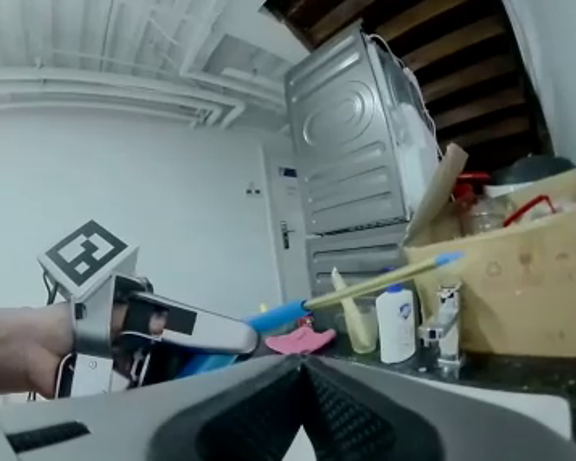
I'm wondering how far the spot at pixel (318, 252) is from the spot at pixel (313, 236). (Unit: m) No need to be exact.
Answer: around 0.07 m
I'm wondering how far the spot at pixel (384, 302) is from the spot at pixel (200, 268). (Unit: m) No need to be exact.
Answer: around 2.04 m
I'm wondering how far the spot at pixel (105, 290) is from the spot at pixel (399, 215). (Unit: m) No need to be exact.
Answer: around 0.79 m
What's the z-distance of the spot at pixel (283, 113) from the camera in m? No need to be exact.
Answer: around 2.82 m
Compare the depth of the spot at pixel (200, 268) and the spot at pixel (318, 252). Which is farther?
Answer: the spot at pixel (200, 268)
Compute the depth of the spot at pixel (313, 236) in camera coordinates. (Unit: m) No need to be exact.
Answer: around 1.05 m
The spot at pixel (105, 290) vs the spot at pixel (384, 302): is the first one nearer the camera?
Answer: yes
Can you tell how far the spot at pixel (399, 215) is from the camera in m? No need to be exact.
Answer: around 0.76 m
